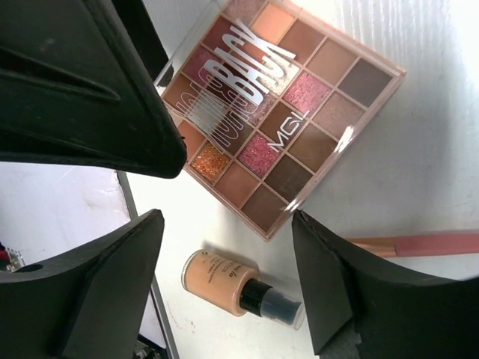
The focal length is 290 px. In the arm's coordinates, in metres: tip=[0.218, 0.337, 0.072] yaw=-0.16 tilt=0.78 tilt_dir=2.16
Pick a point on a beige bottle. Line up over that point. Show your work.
Beige bottle: at (227, 283)
Going straight down, the gripper lands at: (236, 211)
Offset right in the image ≈ -0.024 m
Offset up in the image ≈ -0.074 m
Image right, in the arm's axes = (cos(yaw), sin(yaw)) = (cos(-0.16), sin(-0.16)) = (0.987, -0.159)
Image up, in the arm's axes = (-sin(yaw), cos(yaw)) = (0.159, 0.987)
Move = offset right × image right + offset up × image up = -0.024 × (0.987, -0.159) + (-0.074) × (0.159, 0.987) = (-0.035, -0.069) m
Target = tip + move = (0.218, 0.337) + (-0.035, -0.069) = (0.183, 0.268) m
Length of the move = √((-0.035)² + (-0.069)²) = 0.077 m
Lined up before moving (within 0.02 m)? 0.077 ≥ 0.02, so no
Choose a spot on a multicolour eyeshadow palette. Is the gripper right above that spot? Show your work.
Multicolour eyeshadow palette: at (272, 91)
Going straight down, the gripper lands at: (236, 211)
Offset right in the image ≈ 0.007 m
Offset up in the image ≈ 0.060 m
Image right, in the arm's axes = (cos(yaw), sin(yaw)) = (cos(-0.16), sin(-0.16)) = (0.987, -0.159)
Image up, in the arm's axes = (-sin(yaw), cos(yaw)) = (0.159, 0.987)
Move = offset right × image right + offset up × image up = 0.007 × (0.987, -0.159) + 0.060 × (0.159, 0.987) = (0.016, 0.058) m
Target = tip + move = (0.218, 0.337) + (0.016, 0.058) = (0.234, 0.395) m
Length of the move = √(0.016² + 0.058²) = 0.060 m
Lined up (within 0.02 m)? 0.060 ≥ 0.02, so no
